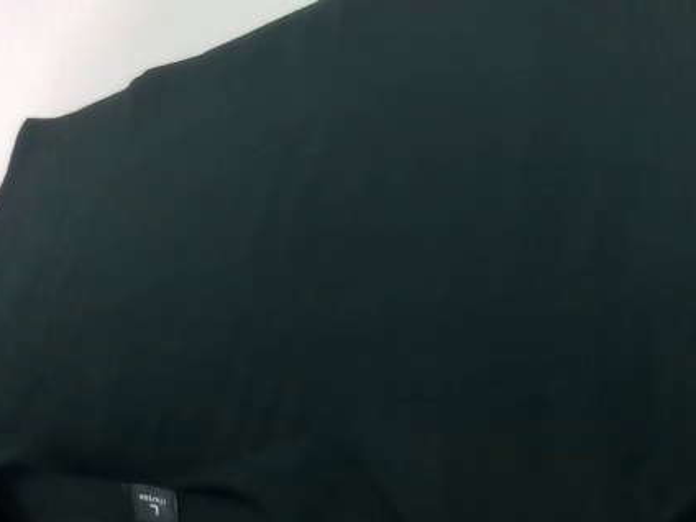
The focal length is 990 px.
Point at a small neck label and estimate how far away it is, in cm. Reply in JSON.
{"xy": [151, 501], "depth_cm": 35.9}
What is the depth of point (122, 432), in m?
0.420
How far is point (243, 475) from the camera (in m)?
0.364
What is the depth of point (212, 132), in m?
0.531
